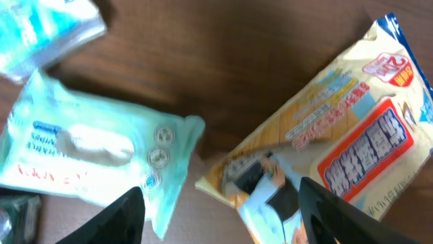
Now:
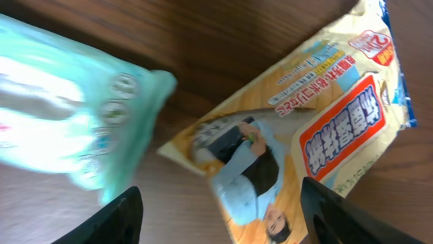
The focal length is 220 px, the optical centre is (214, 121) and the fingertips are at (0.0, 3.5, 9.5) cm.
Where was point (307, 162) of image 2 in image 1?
[329, 188]
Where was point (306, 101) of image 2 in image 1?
[321, 132]
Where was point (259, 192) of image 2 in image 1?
[284, 219]
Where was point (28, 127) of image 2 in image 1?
[99, 173]
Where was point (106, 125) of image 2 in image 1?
[152, 167]
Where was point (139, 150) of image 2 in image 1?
[179, 186]
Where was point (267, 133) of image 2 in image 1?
[286, 165]
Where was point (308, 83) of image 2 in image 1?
[323, 114]
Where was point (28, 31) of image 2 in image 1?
[96, 103]
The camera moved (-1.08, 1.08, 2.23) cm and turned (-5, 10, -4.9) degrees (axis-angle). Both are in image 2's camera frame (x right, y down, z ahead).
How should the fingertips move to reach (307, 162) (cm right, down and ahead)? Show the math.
In image 1: (329, 188)
Lens distortion: small
Corrected for the turn = (329, 188) rotated by (5, -10, 4.9) degrees = (277, 171)
Shift in x = 277 - 307 = -30 px
Pixels from centre = 277 - 214 = 63 px
Depth = (focal length × move right - pixels from centre × move ahead) / shift = (220 × (-1.08) - 63 × 2.23) / (-30) = (-237.6 - 140.49) / (-30) = -378.09 / (-30) = 12.6 cm
Right of the camera = (x - centre x) × depth / focal length = (307 - 214) × 12.6 / 220 = 5.3 cm
Down from the camera = (y - centre y) × depth / focal length = (162 - 121) × 12.6 / 220 = 2.3 cm
Offset = (right, down, depth) - fingertips = (5.3, 2.3, 12.6) - (0.0, 3.5, 9.5) = (5.3, -1.2, 3.1) cm
Between the fingers? no
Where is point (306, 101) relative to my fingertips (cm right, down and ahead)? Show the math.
In image 1: (321, 132)
Lens distortion: small
Corrected for the turn = (321, 132) rotated by (5, -10, 4.9) degrees = (276, 120)
Shift in x = 276 - 306 = -30 px
Pixels from centre = 276 - 214 = 62 px
Depth = (focal length × move right - pixels from centre × move ahead) / shift = (220 × (-1.08) - 62 × 2.23) / (-30) = (-237.6 - 138.26) / (-30) = -375.86 / (-30) = 12.5 cm
Right of the camera = (x - centre x) × depth / focal length = (306 - 214) × 12.5 / 220 = 5.2 cm
Down from the camera = (y - centre y) × depth / focal length = (101 - 121) × 12.5 / 220 = -1.1 cm
Offset = (right, down, depth) - fingertips = (5.2, -1.1, 12.5) - (0.0, 3.5, 9.5) = (5.2, -4.6, 3.0) cm
Between the fingers? no
